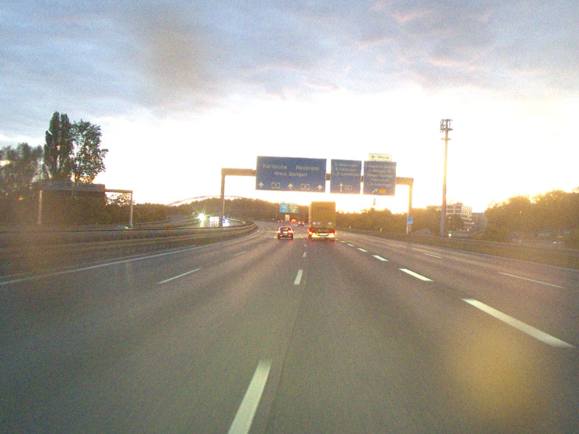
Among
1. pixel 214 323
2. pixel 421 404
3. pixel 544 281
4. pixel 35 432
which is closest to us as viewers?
pixel 35 432

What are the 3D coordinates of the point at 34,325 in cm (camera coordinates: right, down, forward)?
(-390, 159, 1096)

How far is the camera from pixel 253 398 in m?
6.33

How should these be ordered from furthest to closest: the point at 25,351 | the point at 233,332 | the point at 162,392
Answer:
the point at 233,332 > the point at 25,351 > the point at 162,392

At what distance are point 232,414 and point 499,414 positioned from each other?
7.28 feet

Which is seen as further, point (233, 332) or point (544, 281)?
point (544, 281)

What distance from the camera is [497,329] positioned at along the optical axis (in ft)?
35.3

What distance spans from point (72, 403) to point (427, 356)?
13.5 ft

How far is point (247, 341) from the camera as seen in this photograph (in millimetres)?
9535

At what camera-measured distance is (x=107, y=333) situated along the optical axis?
33.4 feet

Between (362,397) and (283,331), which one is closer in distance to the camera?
(362,397)

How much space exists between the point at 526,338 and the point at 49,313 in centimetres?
808

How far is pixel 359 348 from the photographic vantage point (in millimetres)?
8900

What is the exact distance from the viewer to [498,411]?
232 inches

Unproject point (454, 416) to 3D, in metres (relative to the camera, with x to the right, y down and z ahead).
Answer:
(1.35, 1.57, 5.72)

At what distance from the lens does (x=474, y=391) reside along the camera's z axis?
654 cm

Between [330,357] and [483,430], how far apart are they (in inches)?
124

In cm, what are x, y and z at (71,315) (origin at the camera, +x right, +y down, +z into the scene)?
(-370, 160, 1213)

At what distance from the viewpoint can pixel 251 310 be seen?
13.0m

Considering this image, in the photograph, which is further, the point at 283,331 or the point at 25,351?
the point at 283,331

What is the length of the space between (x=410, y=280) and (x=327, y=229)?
172 ft

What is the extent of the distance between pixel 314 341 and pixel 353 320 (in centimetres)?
225

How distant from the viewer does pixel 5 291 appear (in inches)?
650
